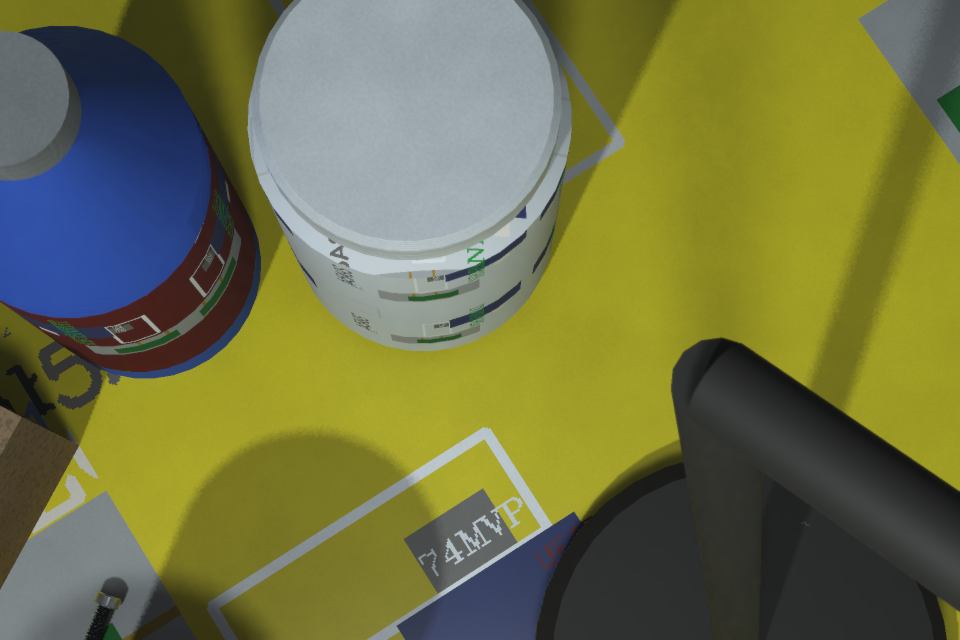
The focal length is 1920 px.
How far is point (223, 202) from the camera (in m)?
0.509
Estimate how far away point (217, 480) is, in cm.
58.6
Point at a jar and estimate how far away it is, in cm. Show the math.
Pixel: (413, 160)
Endpoints: (257, 175), (563, 175)
Size in pixels = 563 - 257 = 306 px
Physical size ≈ 7.5 cm
Distance = focal length * physical size / size in pixels = 1920 * 7.5 / 306 = 47.1 cm
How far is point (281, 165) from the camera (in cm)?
45.3
